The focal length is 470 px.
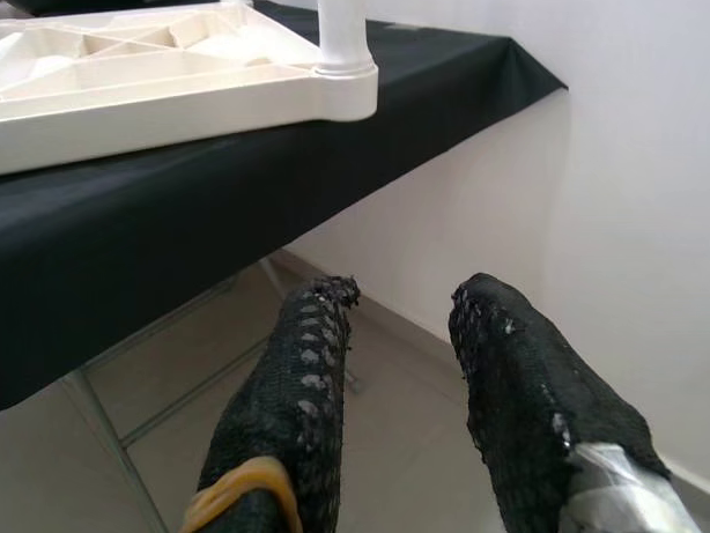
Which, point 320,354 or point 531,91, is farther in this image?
point 531,91

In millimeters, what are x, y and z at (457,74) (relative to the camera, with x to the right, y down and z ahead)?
(99, -186, 450)

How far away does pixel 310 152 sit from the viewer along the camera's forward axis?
0.349m

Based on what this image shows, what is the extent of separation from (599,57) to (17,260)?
564 mm

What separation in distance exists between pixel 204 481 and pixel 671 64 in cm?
57.5

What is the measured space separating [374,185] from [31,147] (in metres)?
0.243

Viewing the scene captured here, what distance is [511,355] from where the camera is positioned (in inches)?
2.77

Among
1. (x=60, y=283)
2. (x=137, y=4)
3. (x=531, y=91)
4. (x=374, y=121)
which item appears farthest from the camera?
(x=137, y=4)

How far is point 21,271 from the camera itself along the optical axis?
24.9 cm

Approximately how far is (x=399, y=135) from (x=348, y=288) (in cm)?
33.3

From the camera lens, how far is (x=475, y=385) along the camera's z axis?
0.269ft

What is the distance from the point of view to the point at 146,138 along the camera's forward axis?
0.309 metres

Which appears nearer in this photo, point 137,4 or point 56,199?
point 56,199

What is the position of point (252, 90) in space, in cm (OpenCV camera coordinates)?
(-6.9, -11.8, 31.5)

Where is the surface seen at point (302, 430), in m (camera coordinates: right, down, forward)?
(-0.007, 0.021, 0.059)

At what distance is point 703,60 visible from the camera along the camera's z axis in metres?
0.446

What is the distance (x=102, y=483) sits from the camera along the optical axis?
2.734ft

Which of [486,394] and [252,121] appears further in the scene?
[252,121]

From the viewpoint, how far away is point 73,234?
263mm

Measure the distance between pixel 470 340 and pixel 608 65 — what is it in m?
0.545

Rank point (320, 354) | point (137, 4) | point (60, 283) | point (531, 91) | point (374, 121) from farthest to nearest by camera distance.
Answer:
point (137, 4) > point (531, 91) > point (374, 121) > point (60, 283) > point (320, 354)

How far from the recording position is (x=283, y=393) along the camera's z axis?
6.2cm

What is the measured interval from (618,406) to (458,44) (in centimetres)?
52.9
